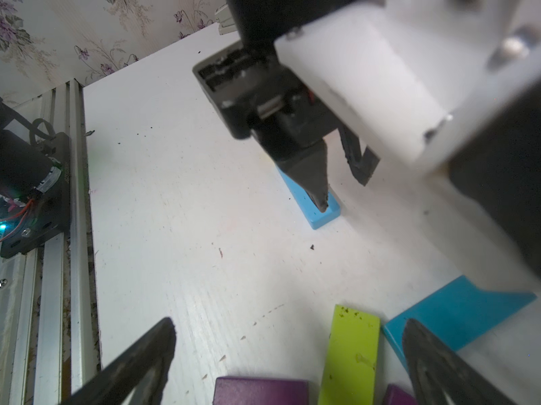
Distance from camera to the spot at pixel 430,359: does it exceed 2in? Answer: yep
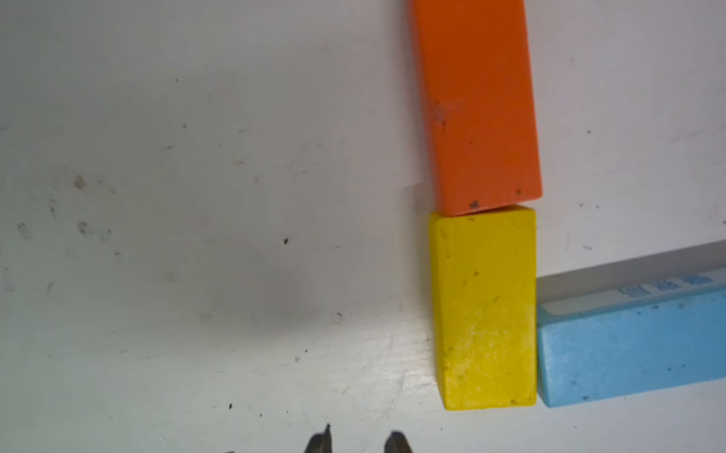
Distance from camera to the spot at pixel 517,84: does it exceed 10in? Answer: nope
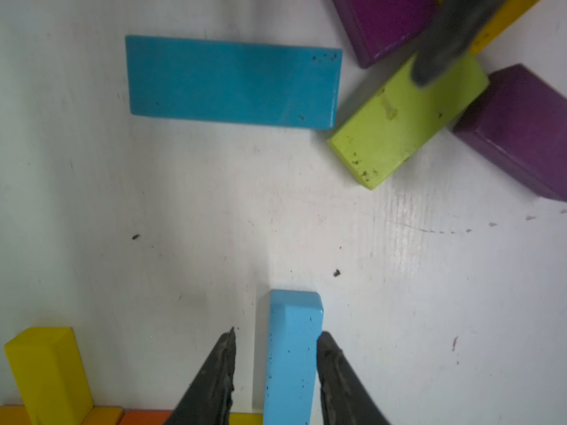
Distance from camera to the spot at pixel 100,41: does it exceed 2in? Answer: yep
